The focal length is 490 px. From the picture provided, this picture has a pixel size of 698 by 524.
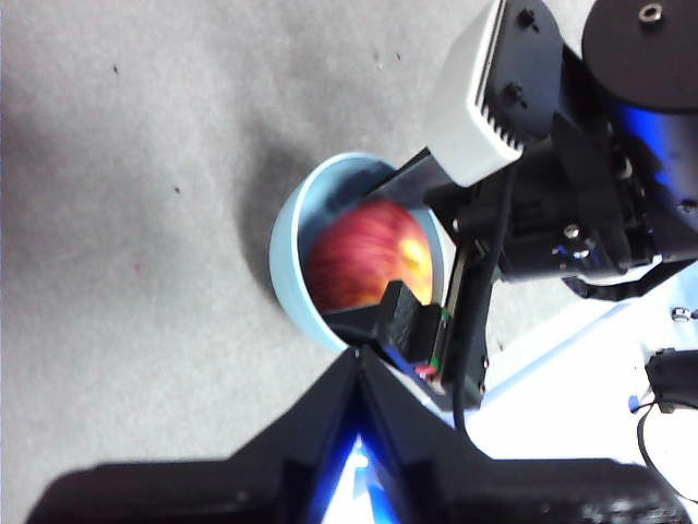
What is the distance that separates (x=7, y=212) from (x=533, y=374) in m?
0.39

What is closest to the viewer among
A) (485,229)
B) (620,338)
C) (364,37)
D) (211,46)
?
(485,229)

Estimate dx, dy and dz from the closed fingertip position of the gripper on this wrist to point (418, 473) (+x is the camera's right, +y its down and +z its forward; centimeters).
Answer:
(0.7, -0.3, -6.0)

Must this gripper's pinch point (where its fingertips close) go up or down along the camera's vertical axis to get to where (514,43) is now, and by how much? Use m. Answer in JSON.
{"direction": "up", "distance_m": 0.102}

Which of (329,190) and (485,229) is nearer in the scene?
(485,229)

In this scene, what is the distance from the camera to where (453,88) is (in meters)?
0.17

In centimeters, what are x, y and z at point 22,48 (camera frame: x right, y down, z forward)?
(-17.0, -10.9, 25.0)

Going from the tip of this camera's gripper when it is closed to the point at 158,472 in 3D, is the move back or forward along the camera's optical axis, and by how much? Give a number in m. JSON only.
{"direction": "back", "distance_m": 0.067}

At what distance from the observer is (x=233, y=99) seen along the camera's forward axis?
1.018 feet

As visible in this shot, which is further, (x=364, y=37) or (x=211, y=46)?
(x=364, y=37)

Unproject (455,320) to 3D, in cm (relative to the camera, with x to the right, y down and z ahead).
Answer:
(4.4, 2.6, 22.3)

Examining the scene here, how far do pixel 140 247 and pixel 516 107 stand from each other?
201 mm

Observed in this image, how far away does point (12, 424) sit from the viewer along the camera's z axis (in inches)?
8.72

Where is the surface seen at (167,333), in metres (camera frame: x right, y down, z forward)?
(-0.101, 0.038, 0.265)

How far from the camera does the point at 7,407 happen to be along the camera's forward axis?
0.22m

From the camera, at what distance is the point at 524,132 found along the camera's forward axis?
0.16 metres

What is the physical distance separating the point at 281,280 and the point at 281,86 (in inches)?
5.96

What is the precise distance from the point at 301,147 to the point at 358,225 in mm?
93

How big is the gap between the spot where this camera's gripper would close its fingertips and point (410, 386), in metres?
0.20

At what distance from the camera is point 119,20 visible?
28.0 cm

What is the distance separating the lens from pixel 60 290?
0.24m

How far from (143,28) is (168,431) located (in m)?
0.23

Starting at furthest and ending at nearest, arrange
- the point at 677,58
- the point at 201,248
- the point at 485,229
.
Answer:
the point at 201,248, the point at 485,229, the point at 677,58

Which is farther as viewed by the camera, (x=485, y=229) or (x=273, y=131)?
(x=273, y=131)

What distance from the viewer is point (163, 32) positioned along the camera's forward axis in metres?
0.29

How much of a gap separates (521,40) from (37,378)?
248mm

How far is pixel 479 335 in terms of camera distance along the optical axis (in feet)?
0.73
